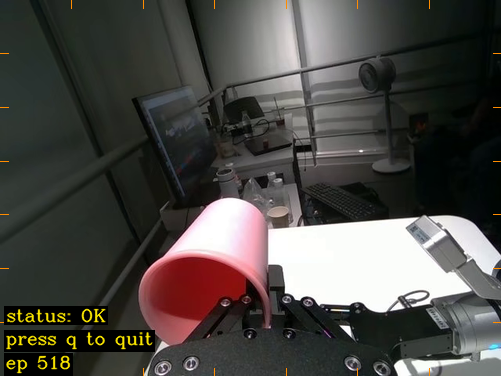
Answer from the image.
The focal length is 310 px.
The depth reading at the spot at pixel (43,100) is 101.7 cm.
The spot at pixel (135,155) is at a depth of 156.0 cm.
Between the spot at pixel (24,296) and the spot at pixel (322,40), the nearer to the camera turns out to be the spot at pixel (24,296).
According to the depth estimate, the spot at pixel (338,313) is 37.4 cm from the camera.
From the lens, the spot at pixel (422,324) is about 32.5 cm away.
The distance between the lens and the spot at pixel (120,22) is 164.0 cm.
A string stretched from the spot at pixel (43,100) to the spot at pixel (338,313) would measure 111.8 cm.
